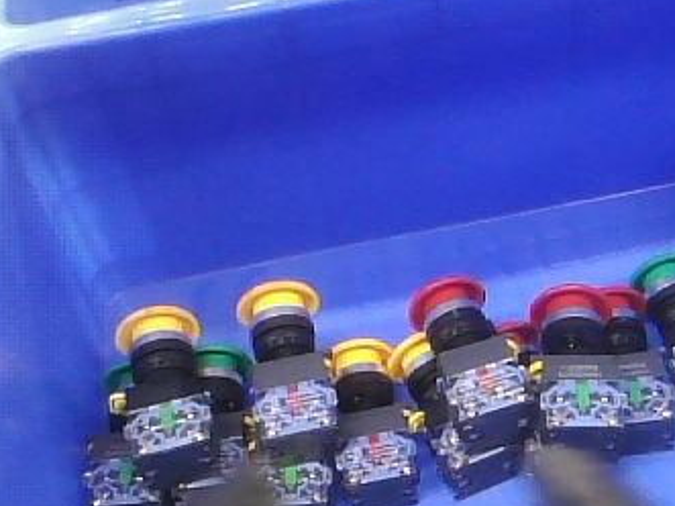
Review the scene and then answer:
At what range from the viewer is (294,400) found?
431 mm

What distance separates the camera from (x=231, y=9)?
46.5 centimetres

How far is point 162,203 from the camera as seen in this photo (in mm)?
531

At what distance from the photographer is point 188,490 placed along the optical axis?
0.45m

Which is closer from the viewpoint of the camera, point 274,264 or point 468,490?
point 468,490

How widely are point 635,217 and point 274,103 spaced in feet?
0.70

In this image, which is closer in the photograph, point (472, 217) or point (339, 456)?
point (339, 456)

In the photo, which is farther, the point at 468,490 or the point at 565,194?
the point at 565,194

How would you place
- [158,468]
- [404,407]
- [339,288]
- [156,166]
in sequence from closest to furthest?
[158,468]
[404,407]
[156,166]
[339,288]

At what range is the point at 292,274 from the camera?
22.16 inches

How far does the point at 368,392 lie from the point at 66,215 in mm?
177

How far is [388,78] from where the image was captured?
0.49 meters

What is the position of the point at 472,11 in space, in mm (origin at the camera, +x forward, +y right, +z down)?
(474, 64, -114)

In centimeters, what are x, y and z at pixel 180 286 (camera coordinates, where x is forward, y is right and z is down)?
(56.6, -8.7, 1.9)

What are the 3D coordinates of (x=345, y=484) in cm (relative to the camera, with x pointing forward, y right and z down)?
(43.9, 0.4, 10.2)

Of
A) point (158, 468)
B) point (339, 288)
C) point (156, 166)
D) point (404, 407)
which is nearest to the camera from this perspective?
point (158, 468)

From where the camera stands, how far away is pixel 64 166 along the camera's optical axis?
0.50 m

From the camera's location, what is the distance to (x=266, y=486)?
116 millimetres

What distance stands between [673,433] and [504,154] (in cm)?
17.7

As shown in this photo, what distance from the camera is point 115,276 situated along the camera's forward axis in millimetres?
558

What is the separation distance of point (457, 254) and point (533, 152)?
0.229ft

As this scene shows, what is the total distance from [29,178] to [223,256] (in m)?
0.12

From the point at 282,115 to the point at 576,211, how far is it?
0.597 feet
